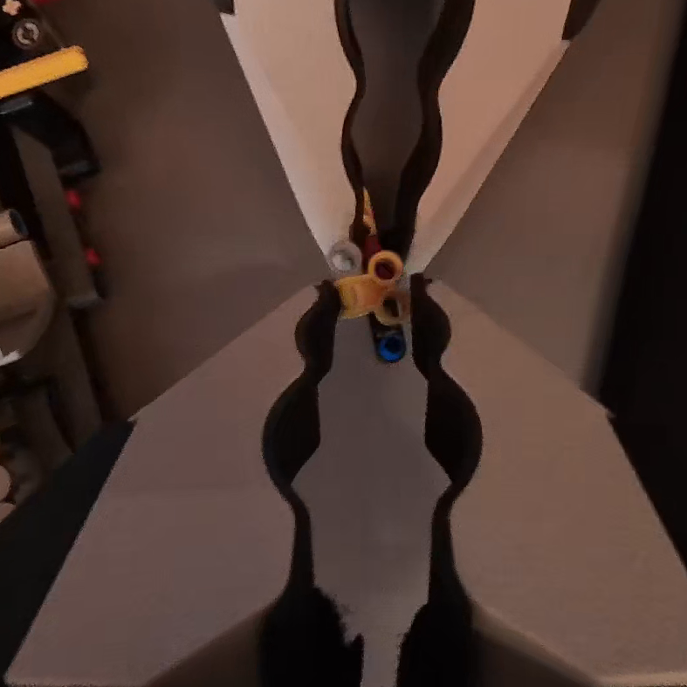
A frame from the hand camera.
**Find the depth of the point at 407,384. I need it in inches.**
7.2in

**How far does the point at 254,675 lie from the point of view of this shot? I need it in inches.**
2.8in

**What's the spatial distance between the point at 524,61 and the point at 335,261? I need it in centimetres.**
5.5cm

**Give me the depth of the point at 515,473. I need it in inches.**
3.4in

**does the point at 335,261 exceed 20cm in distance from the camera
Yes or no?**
No

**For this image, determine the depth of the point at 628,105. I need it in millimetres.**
186mm

